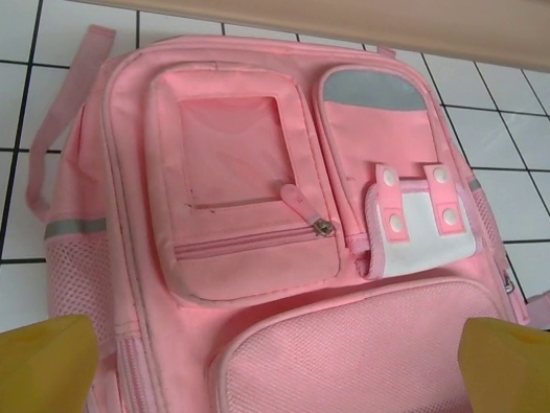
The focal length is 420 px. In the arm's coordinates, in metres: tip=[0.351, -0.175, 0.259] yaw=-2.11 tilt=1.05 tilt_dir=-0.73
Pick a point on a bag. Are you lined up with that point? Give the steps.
Bag: at (272, 236)
Where the gripper would land if lowered straight down: (187, 394)
Offset right in the picture ≈ 0.039 m
Offset up in the picture ≈ 0.084 m
Picture right, in the arm's axes = (cos(yaw), sin(yaw)) = (cos(-2.11), sin(-2.11)) = (-0.513, -0.858)
Picture up, in the arm's axes = (-sin(yaw), cos(yaw)) = (0.858, -0.513)
Move = offset right · picture right + offset up · picture up = 0.039 · (-0.513, -0.858) + 0.084 · (0.858, -0.513) = (0.052, -0.077) m
New position = tip + move = (0.351, -0.175) + (0.052, -0.077) = (0.403, -0.252) m
Distance to move = √(0.052² + (-0.077)²) = 0.093 m
Lined up (within 0.02 m)? 0.093 ≥ 0.02, so no
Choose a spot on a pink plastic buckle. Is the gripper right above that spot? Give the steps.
Pink plastic buckle: at (444, 199)
Where the gripper would land if lowered straight down: (187, 394)
Offset right in the picture ≈ 0.180 m
Offset up in the picture ≈ 0.141 m
Picture right, in the arm's axes = (cos(yaw), sin(yaw)) = (cos(-2.11), sin(-2.11)) = (-0.513, -0.858)
Picture up, in the arm's axes = (-sin(yaw), cos(yaw)) = (0.858, -0.513)
Move = offset right · picture right + offset up · picture up = 0.180 · (-0.513, -0.858) + 0.141 · (0.858, -0.513) = (0.029, -0.227) m
New position = tip + move = (0.351, -0.175) + (0.029, -0.227) = (0.380, -0.402) m
Distance to move = √(0.029² + (-0.227)²) = 0.229 m
Lined up (within 0.02 m)? 0.229 ≥ 0.02, so no
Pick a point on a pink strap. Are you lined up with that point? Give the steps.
Pink strap: at (93, 52)
Where the gripper would land if lowered straight down: (187, 394)
Offset right in the picture ≈ -0.118 m
Offset up in the picture ≈ 0.322 m
Picture right, in the arm's axes = (cos(yaw), sin(yaw)) = (cos(-2.11), sin(-2.11)) = (-0.513, -0.858)
Picture up, in the arm's axes = (-sin(yaw), cos(yaw)) = (0.858, -0.513)
Move = offset right · picture right + offset up · picture up = -0.118 · (-0.513, -0.858) + 0.322 · (0.858, -0.513) = (0.337, -0.064) m
New position = tip + move = (0.351, -0.175) + (0.337, -0.064) = (0.688, -0.239) m
Distance to move = √(0.337² + (-0.064)²) = 0.343 m
Lined up (within 0.02 m)? 0.343 ≥ 0.02, so no
